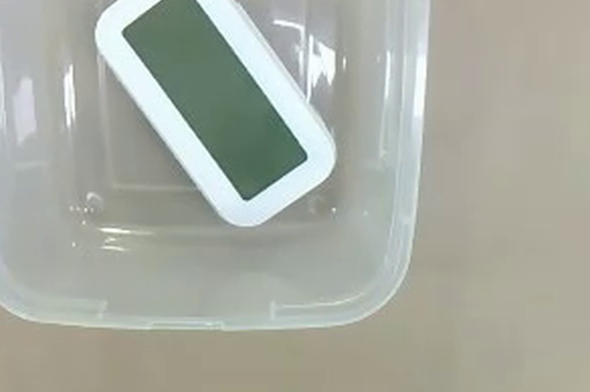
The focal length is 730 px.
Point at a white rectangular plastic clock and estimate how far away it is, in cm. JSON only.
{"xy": [201, 73], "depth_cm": 35.7}
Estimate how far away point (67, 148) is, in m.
0.413
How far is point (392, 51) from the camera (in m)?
0.325
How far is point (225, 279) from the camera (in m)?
0.382
